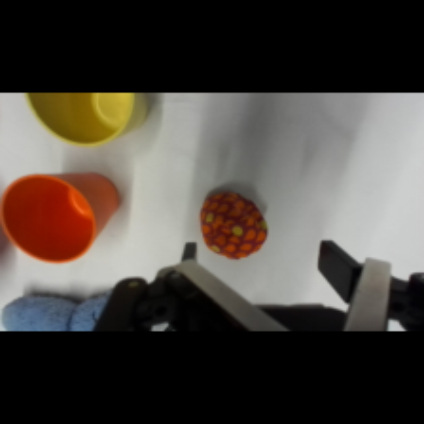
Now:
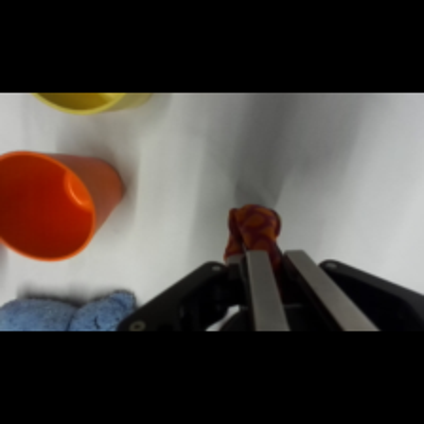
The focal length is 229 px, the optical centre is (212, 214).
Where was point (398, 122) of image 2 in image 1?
[355, 145]
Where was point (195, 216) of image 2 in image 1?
[182, 224]
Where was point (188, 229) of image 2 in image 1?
[176, 235]
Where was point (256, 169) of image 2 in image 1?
[235, 184]
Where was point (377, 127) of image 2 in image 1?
[338, 149]
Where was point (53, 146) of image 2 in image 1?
[59, 163]
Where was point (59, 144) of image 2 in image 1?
[64, 161]
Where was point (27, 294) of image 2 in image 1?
[33, 292]
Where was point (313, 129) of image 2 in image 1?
[283, 150]
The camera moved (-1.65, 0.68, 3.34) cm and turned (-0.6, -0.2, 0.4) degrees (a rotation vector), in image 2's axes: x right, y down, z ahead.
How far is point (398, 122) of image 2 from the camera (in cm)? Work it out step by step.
Same point in image 1: (355, 145)
Lens distortion: small
Without the rotation = (355, 145) rotated by (0.6, 0.2, -0.4) degrees = (356, 141)
Parallax in x = 356 - 398 = -42 px
Pixels from centre = 356 - 212 = 144 px
Depth = (focal length · move right - pixels from centre · move ahead) / parallax = (229 · (-1.65) - 144 · 3.34) / (-42) = (-377.85 - 480.96) / (-42) = -858.81 / (-42) = 20.4 cm
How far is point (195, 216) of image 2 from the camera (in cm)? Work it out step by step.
Same point in image 1: (182, 224)
Lens distortion: small
Without the rotation = (182, 224) rotated by (0.6, 0.2, -0.4) degrees = (183, 222)
Parallax in x = 183 - 195 = -12 px
Pixels from centre = 183 - 212 = -29 px
Depth = (focal length · move right - pixels from centre · move ahead) / parallax = (229 · (-1.65) - (-29) · 3.34) / (-12) = (-377.85 - (-96.86)) / (-12) = -280.99 / (-12) = 23.4 cm
